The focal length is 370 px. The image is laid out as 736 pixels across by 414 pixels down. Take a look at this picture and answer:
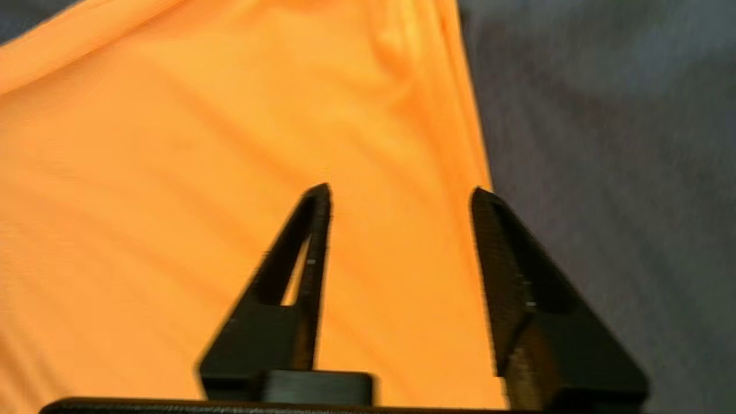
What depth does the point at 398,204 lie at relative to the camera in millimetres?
206

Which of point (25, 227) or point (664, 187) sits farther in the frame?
point (25, 227)

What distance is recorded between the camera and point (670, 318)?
0.183 m

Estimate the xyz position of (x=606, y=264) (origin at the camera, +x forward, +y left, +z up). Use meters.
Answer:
(0.185, -0.120, -0.029)

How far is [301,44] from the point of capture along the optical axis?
21.4 centimetres

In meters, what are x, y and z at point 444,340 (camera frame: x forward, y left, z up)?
(0.209, -0.043, -0.075)

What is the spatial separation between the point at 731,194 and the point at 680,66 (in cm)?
6.3

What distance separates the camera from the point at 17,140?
29.3 centimetres

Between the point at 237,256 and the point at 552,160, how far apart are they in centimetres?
19.9

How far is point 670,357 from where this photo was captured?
7.25 inches

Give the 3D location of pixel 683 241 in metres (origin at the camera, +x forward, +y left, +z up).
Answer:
(0.175, -0.152, -0.016)

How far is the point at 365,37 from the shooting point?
0.205 metres

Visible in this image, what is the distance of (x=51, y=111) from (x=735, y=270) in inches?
17.59

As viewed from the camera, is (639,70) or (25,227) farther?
(25,227)

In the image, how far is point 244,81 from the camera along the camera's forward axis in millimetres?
227

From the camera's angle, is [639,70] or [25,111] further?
[25,111]

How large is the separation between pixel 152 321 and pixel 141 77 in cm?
18.5

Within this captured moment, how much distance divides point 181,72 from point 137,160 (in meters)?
0.073

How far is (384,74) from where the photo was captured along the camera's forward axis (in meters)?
0.205

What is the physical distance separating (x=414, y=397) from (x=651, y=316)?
0.441 feet

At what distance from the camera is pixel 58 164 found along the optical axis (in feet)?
0.949
